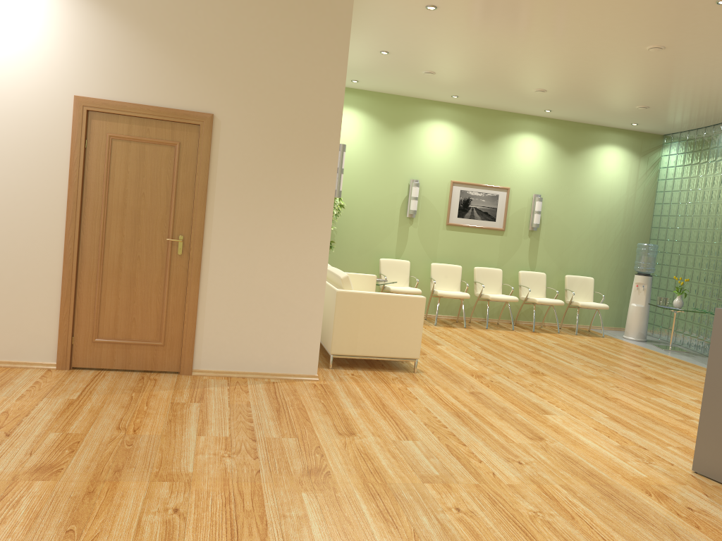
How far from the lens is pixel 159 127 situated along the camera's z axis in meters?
4.90

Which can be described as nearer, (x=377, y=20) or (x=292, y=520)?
(x=292, y=520)

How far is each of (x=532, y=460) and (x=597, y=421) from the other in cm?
130

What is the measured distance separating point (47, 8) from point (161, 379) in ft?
9.56

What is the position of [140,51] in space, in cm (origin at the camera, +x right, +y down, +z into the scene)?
(-170, -169, 481)

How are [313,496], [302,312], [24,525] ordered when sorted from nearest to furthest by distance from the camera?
[24,525], [313,496], [302,312]

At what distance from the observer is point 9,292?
478 cm

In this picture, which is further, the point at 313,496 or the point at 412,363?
the point at 412,363

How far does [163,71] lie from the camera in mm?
4861

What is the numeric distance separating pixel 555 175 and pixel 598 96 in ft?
6.71

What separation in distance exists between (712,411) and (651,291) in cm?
701

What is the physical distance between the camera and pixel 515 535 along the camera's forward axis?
294 cm

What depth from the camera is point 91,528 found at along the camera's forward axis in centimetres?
261

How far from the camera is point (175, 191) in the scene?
4.97 meters

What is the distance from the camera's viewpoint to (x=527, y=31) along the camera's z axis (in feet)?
19.5

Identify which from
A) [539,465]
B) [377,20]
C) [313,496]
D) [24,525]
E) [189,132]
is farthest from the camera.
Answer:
[377,20]

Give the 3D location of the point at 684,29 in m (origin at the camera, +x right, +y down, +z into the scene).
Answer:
(2.83, -2.11, 5.47)

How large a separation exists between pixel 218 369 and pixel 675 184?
8245 mm

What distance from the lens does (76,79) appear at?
4.73 meters

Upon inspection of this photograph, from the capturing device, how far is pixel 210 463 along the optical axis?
3407 mm

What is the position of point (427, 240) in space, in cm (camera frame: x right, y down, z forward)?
(104, -47, 975)

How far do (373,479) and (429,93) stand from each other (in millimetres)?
6849

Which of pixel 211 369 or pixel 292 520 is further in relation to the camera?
pixel 211 369
